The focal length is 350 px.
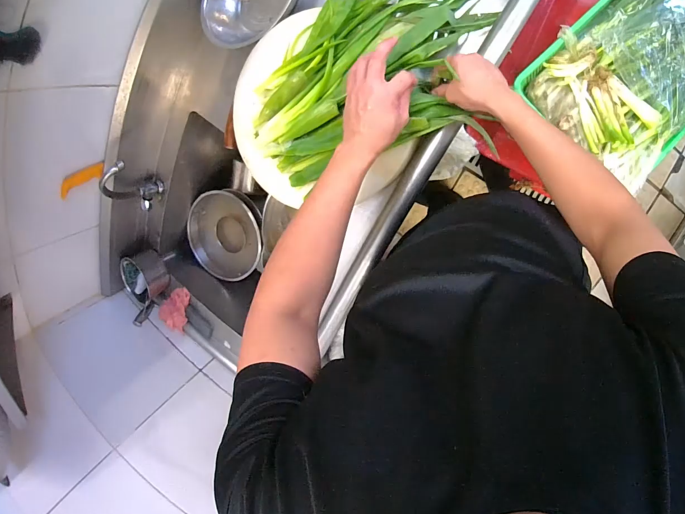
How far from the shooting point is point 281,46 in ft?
1.721

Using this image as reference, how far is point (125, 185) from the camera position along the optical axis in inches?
30.56

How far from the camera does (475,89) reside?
1.281ft

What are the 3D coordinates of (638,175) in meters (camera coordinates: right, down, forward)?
(0.598, -0.152, 0.501)

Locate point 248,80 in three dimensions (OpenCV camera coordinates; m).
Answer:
(-0.195, -0.320, 0.579)

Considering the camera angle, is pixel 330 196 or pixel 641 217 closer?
pixel 641 217

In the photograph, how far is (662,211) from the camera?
3.226 ft

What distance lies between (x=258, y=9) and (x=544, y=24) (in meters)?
0.682

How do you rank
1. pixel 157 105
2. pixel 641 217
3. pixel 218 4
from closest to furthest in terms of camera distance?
pixel 641 217
pixel 218 4
pixel 157 105

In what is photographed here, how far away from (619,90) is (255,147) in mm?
761

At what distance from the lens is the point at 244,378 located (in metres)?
0.339

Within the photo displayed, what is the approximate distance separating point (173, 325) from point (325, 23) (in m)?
0.946

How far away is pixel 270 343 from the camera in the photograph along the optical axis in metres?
0.355

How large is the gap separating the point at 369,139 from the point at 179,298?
87.2 cm

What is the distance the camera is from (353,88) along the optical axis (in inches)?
16.67

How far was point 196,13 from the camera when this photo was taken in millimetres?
618

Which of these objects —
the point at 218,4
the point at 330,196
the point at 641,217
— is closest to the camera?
the point at 641,217

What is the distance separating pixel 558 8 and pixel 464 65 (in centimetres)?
49.1

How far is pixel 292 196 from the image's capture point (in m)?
0.625

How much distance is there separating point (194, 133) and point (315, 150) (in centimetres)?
63.2

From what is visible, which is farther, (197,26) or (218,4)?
(197,26)

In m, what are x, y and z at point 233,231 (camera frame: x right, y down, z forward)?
(-0.356, -0.072, 1.086)
